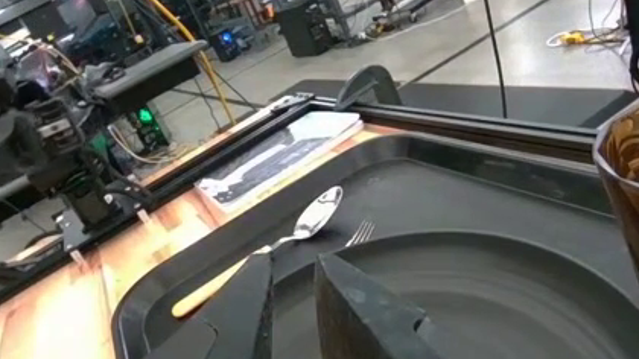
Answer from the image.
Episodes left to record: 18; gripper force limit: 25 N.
Camera distance of the plate at 499,321? 32cm.
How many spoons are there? There is one spoon.
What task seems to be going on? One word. Tableware-handling
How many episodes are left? There are 18 episodes left to record.
Point 416,192 is how far from the camera? 49cm.
At what distance from the camera does point 434,259 appear? 39cm.
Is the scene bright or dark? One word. Bright
